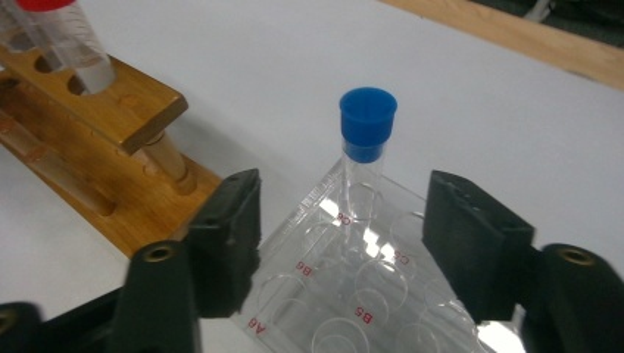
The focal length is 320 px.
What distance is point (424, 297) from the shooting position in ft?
0.555

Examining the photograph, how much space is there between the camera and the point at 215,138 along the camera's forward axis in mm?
242

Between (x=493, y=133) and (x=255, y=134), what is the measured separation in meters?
0.177

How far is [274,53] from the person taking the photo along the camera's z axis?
11.74 inches

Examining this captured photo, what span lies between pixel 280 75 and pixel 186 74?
0.086 meters

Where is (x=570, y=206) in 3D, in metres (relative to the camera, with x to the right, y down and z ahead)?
(0.162, 0.019, 0.199)

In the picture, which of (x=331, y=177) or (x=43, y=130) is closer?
(x=331, y=177)

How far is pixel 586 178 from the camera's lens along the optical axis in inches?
8.25

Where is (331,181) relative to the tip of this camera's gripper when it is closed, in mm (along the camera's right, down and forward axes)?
(0, -4, 21)

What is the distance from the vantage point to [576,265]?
62 millimetres

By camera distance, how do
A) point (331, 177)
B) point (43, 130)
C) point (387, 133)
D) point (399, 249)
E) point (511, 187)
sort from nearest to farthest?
1. point (387, 133)
2. point (331, 177)
3. point (399, 249)
4. point (511, 187)
5. point (43, 130)

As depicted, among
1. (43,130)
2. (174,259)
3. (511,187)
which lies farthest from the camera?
(43,130)

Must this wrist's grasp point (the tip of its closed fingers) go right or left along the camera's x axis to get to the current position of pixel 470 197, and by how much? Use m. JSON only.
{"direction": "right", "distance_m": 0.030}

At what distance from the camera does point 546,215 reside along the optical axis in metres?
0.196

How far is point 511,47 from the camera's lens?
1.059ft

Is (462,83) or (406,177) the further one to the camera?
(462,83)

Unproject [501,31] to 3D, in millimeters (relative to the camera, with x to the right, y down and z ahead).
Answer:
(203, -154, 339)

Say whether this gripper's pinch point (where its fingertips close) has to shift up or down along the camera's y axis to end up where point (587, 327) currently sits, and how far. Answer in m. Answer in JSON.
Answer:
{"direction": "down", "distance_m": 0.017}

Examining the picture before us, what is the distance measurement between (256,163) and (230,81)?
0.095 m

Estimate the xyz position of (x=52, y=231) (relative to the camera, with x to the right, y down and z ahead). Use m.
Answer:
(-0.165, 0.036, 0.202)

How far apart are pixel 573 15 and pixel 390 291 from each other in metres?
1.822

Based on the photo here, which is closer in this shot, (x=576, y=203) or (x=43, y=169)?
(x=43, y=169)

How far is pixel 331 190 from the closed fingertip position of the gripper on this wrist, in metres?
0.019

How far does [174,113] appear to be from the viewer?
0.145m

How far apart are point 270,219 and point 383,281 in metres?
0.077

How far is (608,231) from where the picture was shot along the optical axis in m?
0.188

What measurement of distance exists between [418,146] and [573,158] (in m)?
0.105
